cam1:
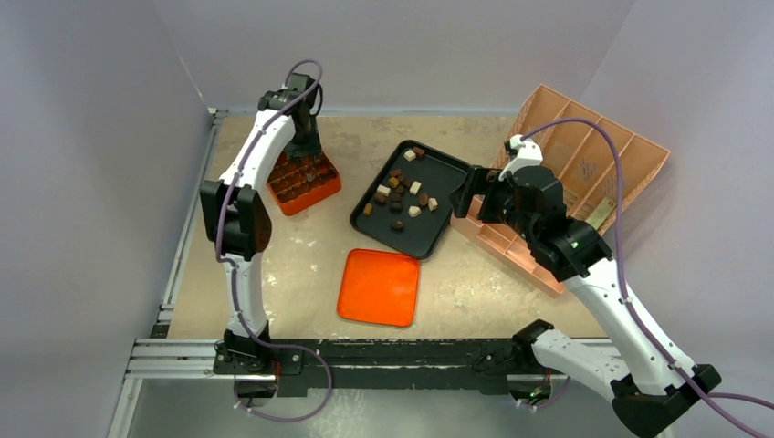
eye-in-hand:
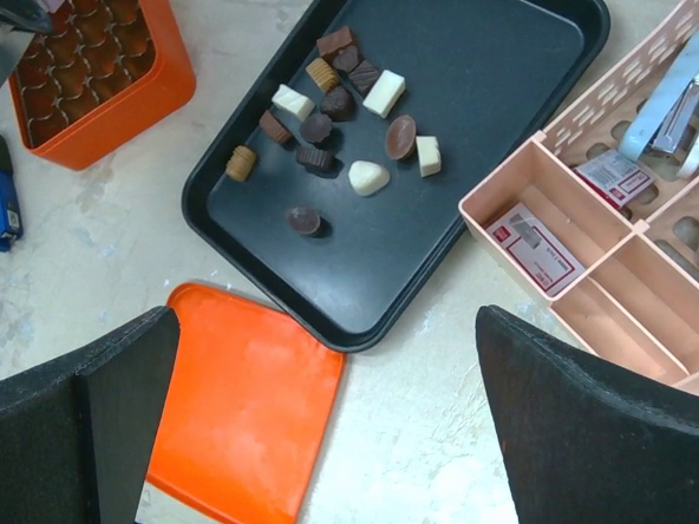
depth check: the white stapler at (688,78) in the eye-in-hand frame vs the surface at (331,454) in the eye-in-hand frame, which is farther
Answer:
surface at (331,454) in the eye-in-hand frame
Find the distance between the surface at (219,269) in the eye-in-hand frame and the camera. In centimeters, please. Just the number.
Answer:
48.4
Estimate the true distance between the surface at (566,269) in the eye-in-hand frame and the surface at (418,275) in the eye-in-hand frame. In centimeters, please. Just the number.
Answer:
10.6
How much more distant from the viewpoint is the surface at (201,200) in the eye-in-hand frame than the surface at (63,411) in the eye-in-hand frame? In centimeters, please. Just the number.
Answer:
40.8
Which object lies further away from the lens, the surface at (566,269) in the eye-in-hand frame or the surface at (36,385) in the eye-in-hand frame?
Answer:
surface at (566,269) in the eye-in-hand frame
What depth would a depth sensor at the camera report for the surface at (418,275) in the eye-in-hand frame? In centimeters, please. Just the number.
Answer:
40.1
